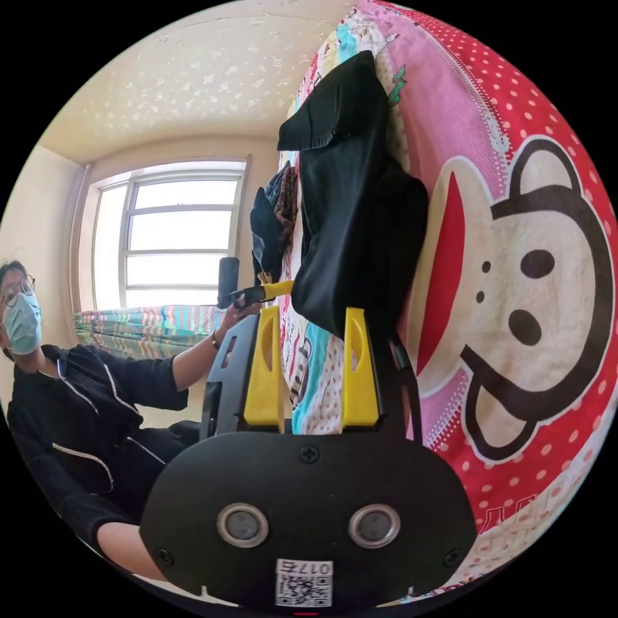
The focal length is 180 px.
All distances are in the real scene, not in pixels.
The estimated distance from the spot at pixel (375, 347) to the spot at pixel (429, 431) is 87mm.
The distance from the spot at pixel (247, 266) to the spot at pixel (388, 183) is 1436mm.
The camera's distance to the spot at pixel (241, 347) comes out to 87mm.
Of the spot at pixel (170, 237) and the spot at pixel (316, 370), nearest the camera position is the spot at pixel (316, 370).
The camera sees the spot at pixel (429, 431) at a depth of 96mm.
